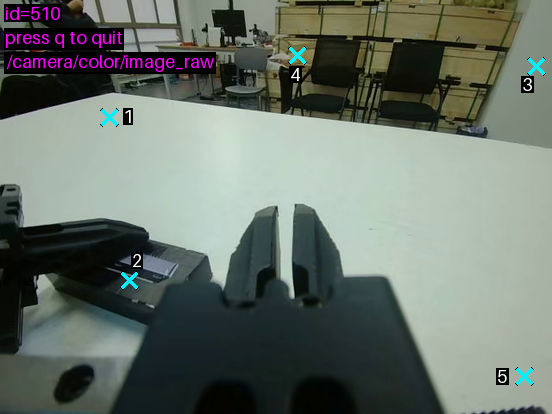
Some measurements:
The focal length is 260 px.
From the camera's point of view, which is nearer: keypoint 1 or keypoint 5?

keypoint 5

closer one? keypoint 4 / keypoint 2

keypoint 2

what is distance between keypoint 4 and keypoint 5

roughly 3.37 m

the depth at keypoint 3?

roughly 1.88 m

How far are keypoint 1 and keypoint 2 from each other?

roughly 0.59 m

